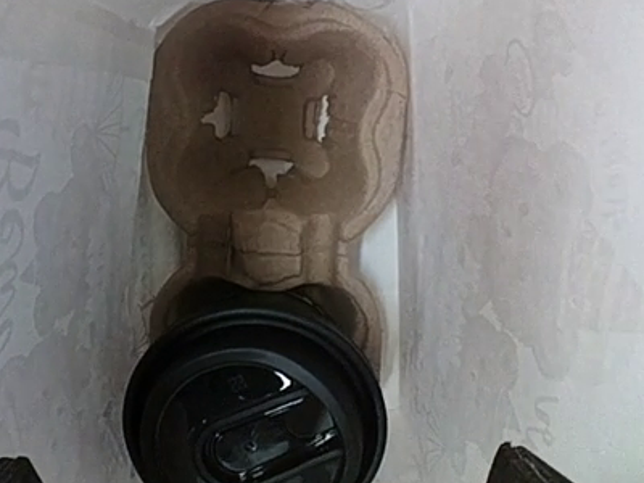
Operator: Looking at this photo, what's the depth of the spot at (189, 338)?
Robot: 14.7 cm.
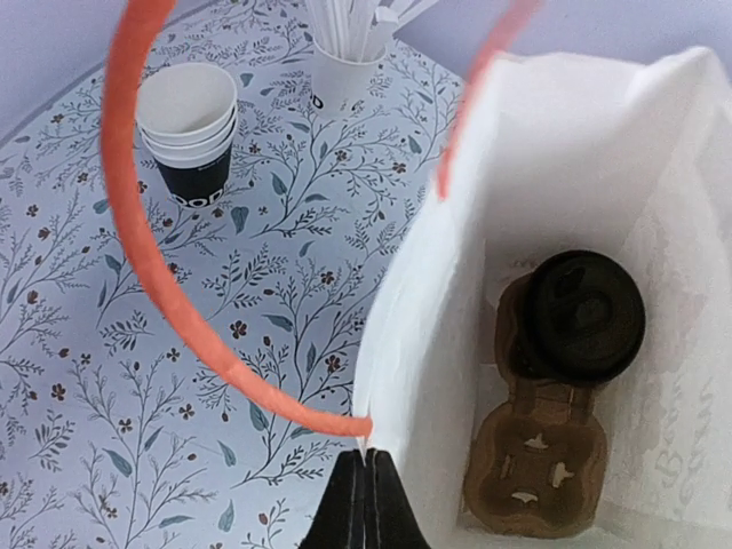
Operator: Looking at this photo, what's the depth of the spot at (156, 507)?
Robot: 27.1 cm.
